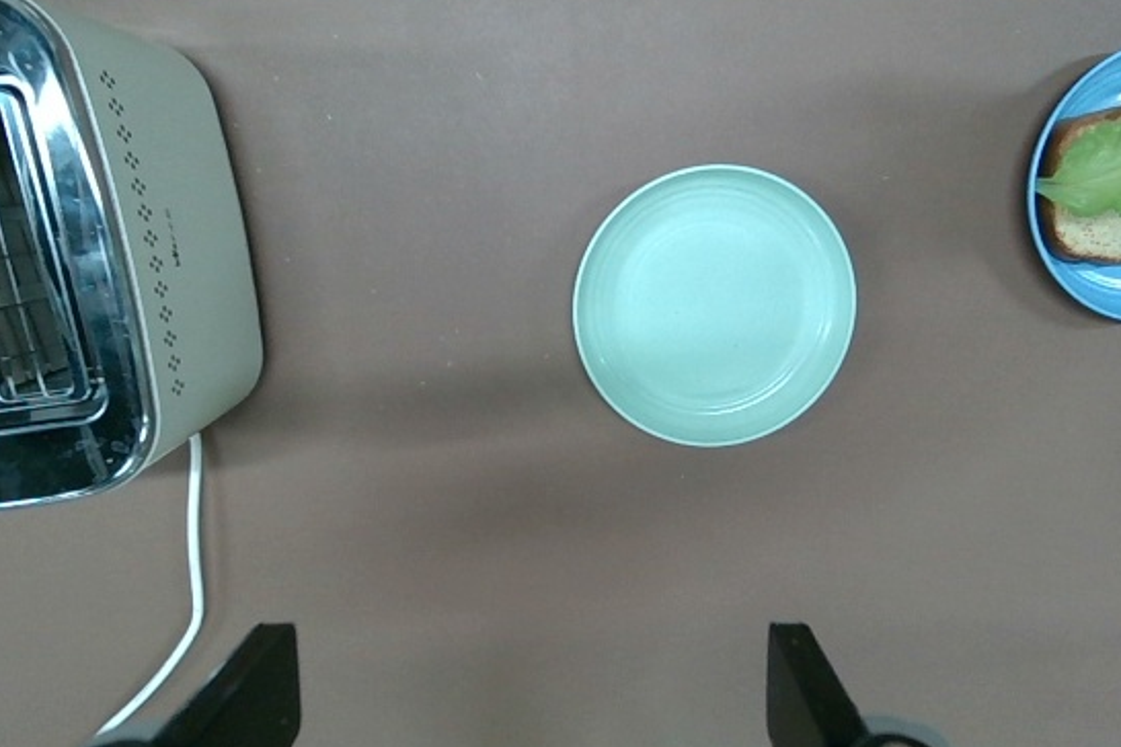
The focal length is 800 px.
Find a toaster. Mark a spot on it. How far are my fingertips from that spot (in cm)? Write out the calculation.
Where the fingertips would meet: at (536, 640), depth ≈ 16.4 cm
Toaster: at (97, 315), depth ≈ 37.9 cm
Forward = object depth - fingertip depth = 37.9 - 16.4 = 21.5 cm
Right of the fingertips ≈ -22.4 cm
Down from the fingertips ≈ -7.4 cm
Distance = sqrt(forward^2 + right^2 + down^2) = sqrt(21.5^2 + (-22.4)^2 + (-7.4)^2) = 31.9 cm
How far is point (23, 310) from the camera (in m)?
0.403
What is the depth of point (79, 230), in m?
0.369
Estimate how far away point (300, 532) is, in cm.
59.4
